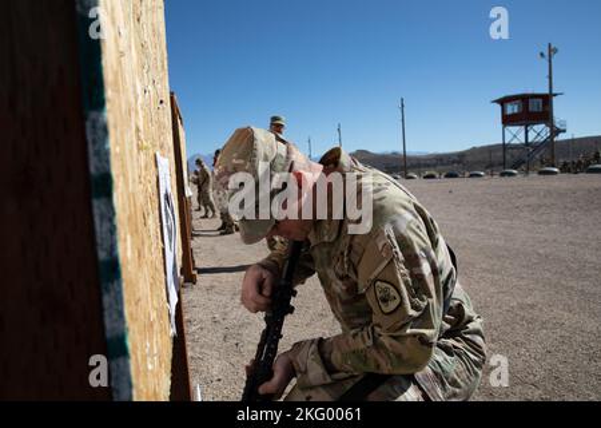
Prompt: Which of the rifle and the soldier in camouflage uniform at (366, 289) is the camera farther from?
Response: The rifle.

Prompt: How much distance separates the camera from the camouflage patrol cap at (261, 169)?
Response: 150 centimeters.

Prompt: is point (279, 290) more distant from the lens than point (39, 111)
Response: Yes.

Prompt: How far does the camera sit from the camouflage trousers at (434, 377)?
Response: 155 centimeters.

